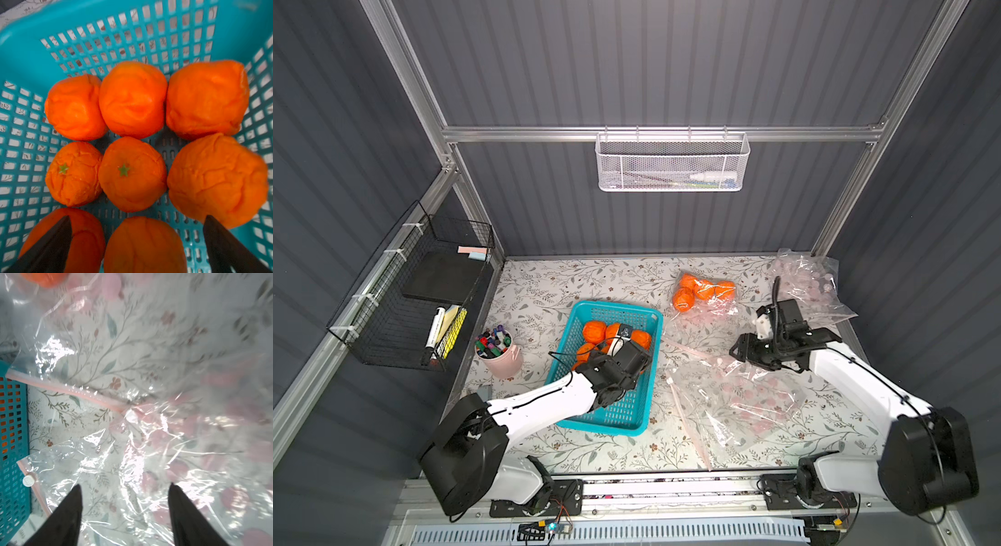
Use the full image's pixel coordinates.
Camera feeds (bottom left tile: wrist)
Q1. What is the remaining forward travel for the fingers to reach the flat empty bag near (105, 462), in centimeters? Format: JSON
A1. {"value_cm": 10.1}

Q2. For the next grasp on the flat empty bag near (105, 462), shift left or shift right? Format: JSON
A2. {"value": "left"}

